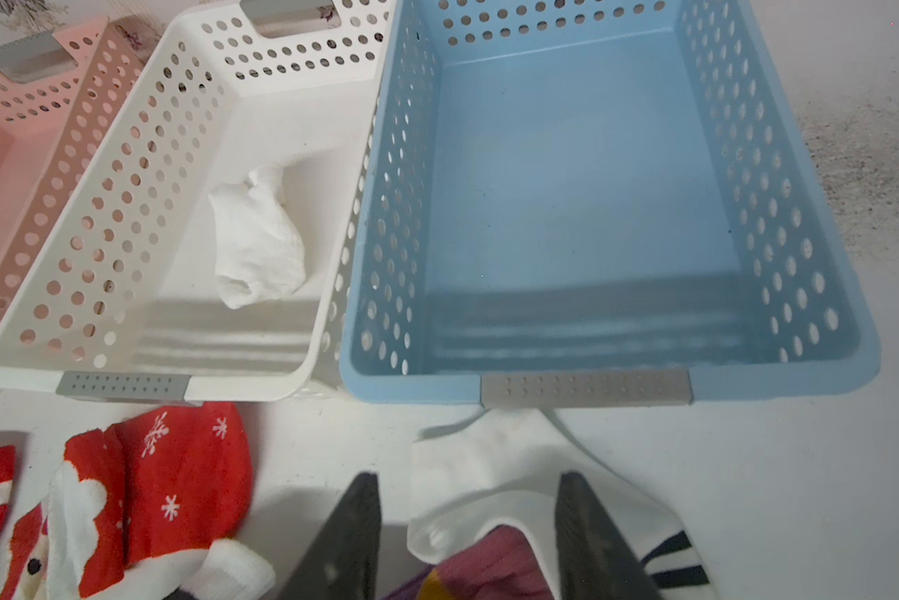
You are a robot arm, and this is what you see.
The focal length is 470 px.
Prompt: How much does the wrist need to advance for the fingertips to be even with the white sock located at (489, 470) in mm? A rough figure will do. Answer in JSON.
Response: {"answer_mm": 107}

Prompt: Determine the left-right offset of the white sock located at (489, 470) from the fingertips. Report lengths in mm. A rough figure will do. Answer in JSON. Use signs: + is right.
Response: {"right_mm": 15}

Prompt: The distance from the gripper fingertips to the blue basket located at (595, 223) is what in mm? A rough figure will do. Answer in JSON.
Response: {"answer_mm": 232}

